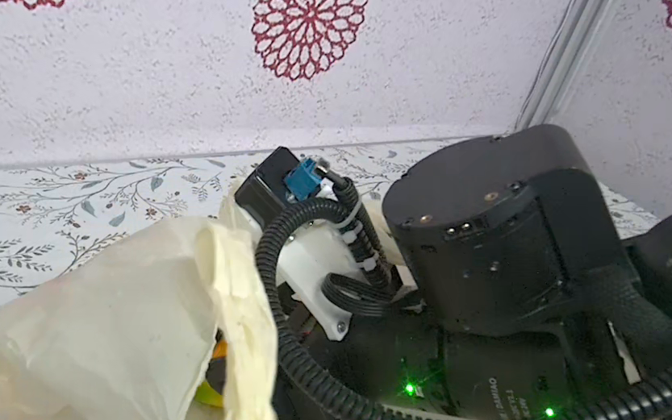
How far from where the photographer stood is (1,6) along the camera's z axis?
20.79 inches

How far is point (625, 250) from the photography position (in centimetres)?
20.9

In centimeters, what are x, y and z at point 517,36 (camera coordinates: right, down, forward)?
(26.6, -25.3, 97.5)

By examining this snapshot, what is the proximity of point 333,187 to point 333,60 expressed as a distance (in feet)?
1.874

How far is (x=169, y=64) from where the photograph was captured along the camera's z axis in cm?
66.8

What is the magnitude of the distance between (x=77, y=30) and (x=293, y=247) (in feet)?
1.612

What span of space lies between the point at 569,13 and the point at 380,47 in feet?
1.156

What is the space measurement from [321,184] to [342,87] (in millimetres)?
596

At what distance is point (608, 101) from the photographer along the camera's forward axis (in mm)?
1020

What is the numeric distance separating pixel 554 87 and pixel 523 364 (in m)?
0.942

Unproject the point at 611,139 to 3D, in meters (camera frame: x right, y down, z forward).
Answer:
(0.415, -0.101, 1.022)

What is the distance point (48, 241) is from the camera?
19.32 inches

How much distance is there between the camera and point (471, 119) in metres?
1.028

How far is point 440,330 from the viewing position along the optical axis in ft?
0.736

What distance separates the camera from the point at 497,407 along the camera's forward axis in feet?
0.696

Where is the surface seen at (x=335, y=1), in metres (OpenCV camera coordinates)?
(-0.011, -0.258, 0.754)

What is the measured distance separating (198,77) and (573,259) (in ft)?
1.964

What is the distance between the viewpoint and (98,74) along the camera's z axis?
62.3cm
